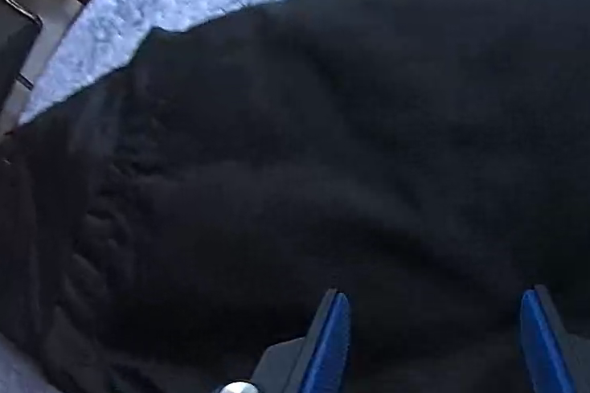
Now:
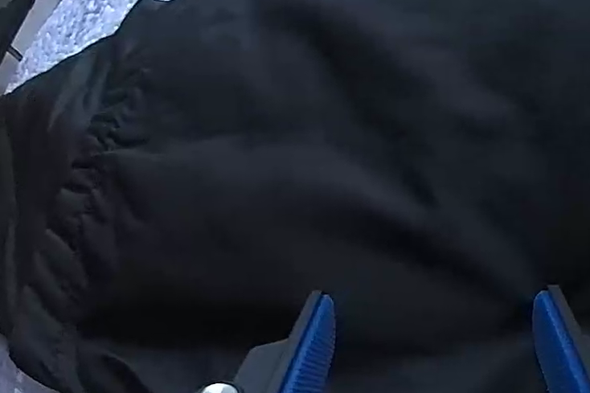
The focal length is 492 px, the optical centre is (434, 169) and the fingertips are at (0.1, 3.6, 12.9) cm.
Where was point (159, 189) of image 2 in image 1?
[176, 213]
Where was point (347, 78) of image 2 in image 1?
[352, 101]
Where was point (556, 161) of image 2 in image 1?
[546, 169]
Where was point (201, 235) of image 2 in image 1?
[223, 251]
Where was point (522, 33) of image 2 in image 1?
[510, 47]
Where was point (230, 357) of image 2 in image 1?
[244, 362]
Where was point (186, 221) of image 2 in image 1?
[208, 238]
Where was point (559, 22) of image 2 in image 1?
[545, 34]
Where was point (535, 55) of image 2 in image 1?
[522, 68]
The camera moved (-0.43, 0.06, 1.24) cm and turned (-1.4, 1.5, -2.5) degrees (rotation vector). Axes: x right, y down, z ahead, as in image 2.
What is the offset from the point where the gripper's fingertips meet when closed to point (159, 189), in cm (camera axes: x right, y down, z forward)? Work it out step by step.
Same point in image 1: (176, 213)
Lens distortion: too large to triangulate
Depth by eye ≈ 15.6 cm
Right of the camera ≈ -9.8 cm
Down from the camera ≈ 0.7 cm
From the fingertips = (right, down, depth) - fingertips = (-9.8, 0.7, 15.6) - (0.1, 3.6, 12.9) = (-9.9, -2.9, 2.7) cm
Would closing now pinch that exact spot? no
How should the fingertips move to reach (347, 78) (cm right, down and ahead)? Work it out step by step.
Same point in image 1: (352, 101)
Lens distortion: small
With the camera's turn undone = (352, 101) rotated by (1.4, -1.5, 2.5) degrees = (342, 85)
Disparity in y = 85 - 78 = 7 px, too small to triangulate
Depth by eye ≈ 15.9 cm
Right of the camera = (x - centre x) * depth / focal length = (347 - 434) * 15.9 / 492 = -2.8 cm
Down from the camera = (y - centre y) * depth / focal length = (78 - 169) * 15.9 / 492 = -2.9 cm
From the fingertips = (right, down, depth) - fingertips = (-2.8, -2.9, 15.9) - (0.1, 3.6, 12.9) = (-2.9, -6.5, 3.0) cm
Would closing now pinch that exact spot? no
